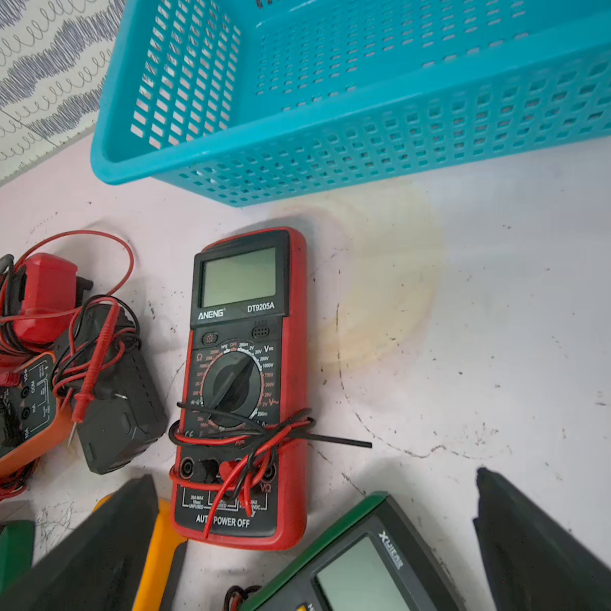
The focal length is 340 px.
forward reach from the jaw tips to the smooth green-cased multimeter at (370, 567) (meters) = 0.04
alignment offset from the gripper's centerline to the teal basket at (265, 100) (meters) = left: 0.04, up: 0.10
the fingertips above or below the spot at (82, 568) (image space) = above
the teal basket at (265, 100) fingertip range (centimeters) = 32
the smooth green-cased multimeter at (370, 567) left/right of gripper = right
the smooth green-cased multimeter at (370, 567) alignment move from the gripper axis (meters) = right: 0.03, down: 0.10
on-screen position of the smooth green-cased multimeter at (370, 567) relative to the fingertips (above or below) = below
